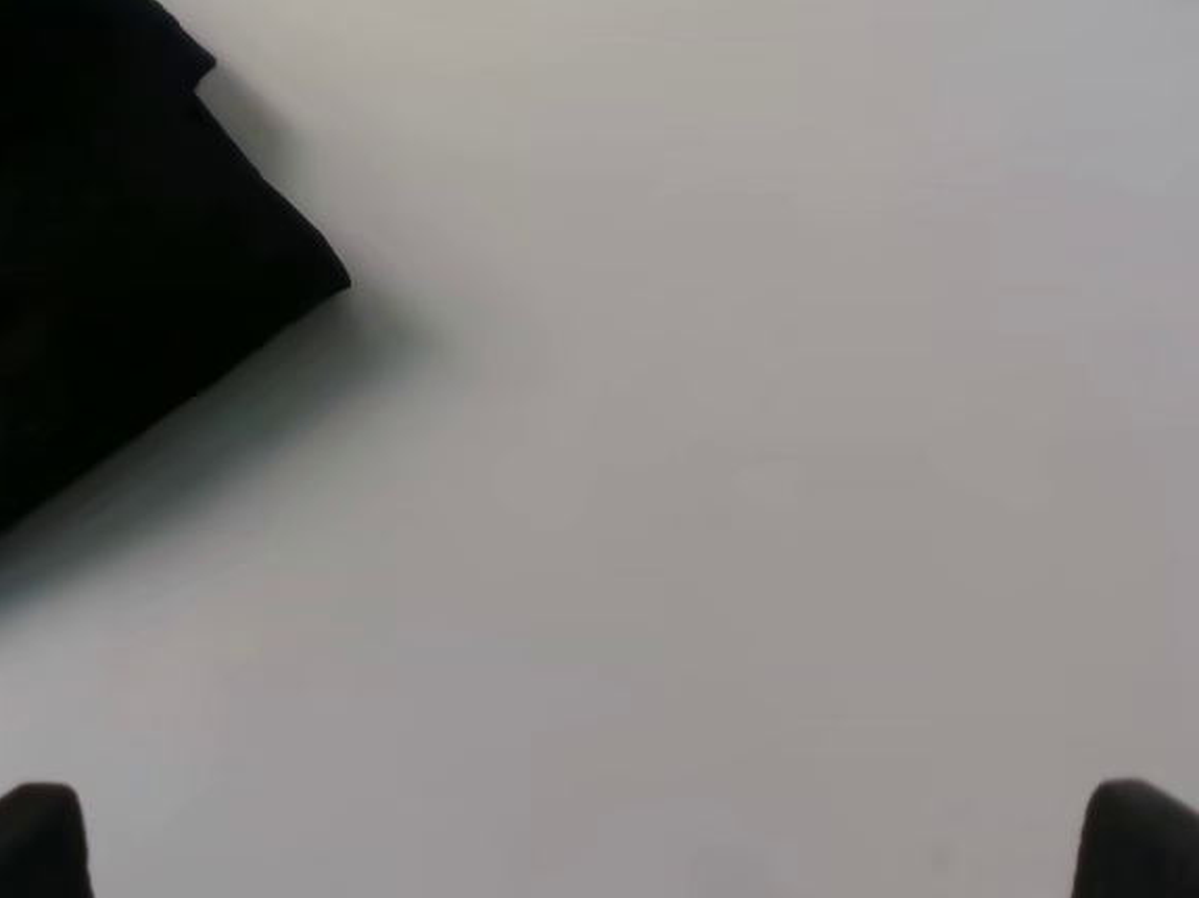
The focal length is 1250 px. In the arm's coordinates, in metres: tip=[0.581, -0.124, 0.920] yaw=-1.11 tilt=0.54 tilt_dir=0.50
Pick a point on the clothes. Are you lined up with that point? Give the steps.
Clothes: pixel (30, 266)
Spot straight below the gripper: (561, 742)
Gap right in the picture ≈ -0.133 m
Gap up in the picture ≈ 0.119 m
Picture right, in the arm's axes = (cos(yaw), sin(yaw)) = (cos(-1.11), sin(-1.11)) = (0.445, -0.896)
Picture up, in the arm's axes = (-sin(yaw), cos(yaw)) = (0.896, 0.445)
Move = gap right * picture right + gap up * picture up = -0.133 * (0.445, -0.896) + 0.119 * (0.896, 0.445) = (0.047, 0.172) m
Goal = tip + move = (0.581, -0.124) + (0.047, 0.172) = (0.628, 0.048) m
Distance to move = sqrt(0.047^2 + 0.172^2) = 0.178 m
Lined up (within 0.02 m)? 0.178 >= 0.02, so no
